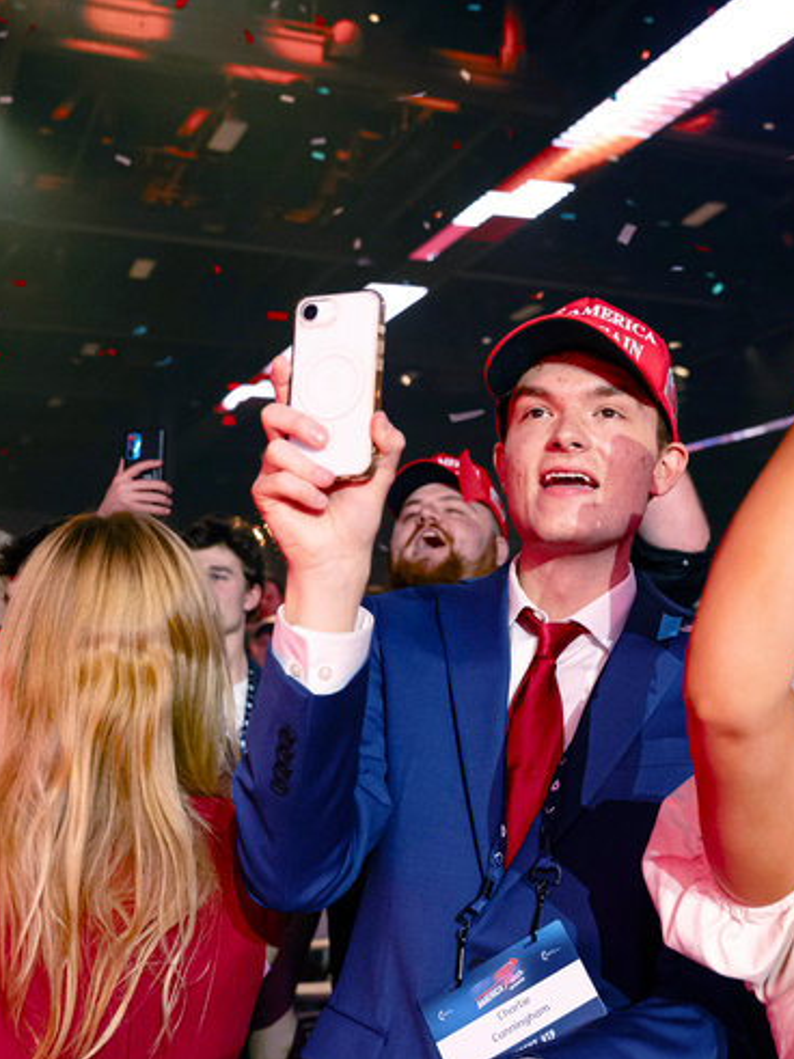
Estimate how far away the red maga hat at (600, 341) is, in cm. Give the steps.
Edges: (485, 368), (671, 368)
Real span across the view ≈ 17.1 cm
Span in pixels = 671 - 485 = 186 px
Focal length ≈ 1470 px
Depth = focal length × real span / span in pixels = 1470 × 17.1 / 186 = 135.1 cm
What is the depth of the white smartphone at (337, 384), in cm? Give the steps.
Edges: (349, 292), (339, 478)
Real span across the view ≈ 14.5 cm
Span in pixels = √((349 - 339)² + (478 - 292)²) = 186 px
Depth = focal length × real span / span in pixels = 1470 × 14.5 / 186 = 114.6 cm
